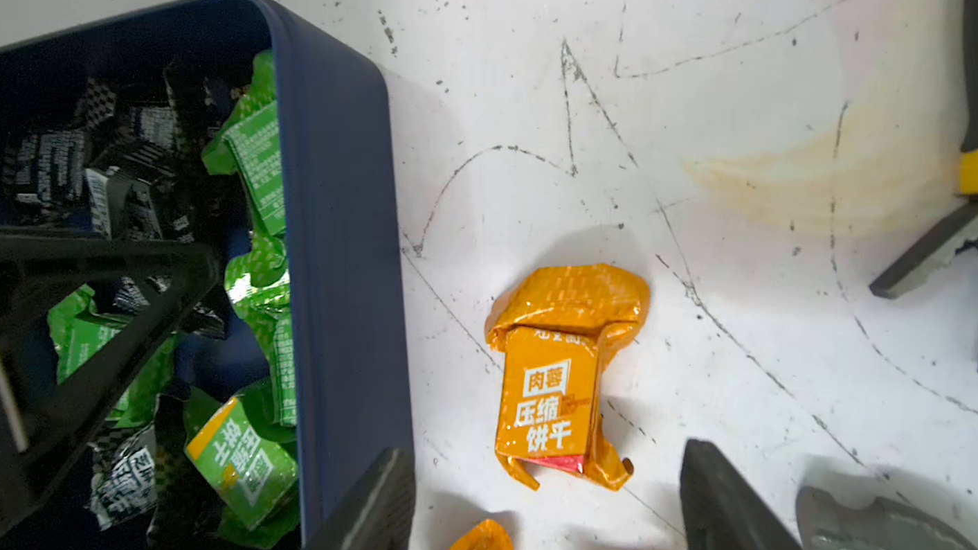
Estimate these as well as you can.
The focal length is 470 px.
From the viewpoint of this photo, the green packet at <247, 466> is 18.3 cm away.
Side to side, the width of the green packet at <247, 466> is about 2.9 cm.
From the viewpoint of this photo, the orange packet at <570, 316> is 16.6 cm away.
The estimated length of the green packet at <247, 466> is 4.3 cm.
